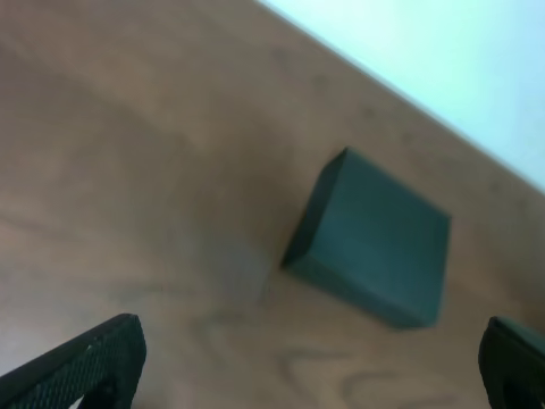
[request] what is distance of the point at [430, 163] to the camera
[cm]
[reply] 70.1 centimeters
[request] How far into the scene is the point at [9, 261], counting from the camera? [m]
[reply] 0.402 meters
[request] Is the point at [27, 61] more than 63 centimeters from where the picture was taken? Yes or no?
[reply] no
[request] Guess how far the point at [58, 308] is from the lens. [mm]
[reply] 401 millimeters
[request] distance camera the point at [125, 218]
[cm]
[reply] 45.7 centimeters
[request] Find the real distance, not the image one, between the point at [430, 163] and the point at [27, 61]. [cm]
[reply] 65.8 centimeters
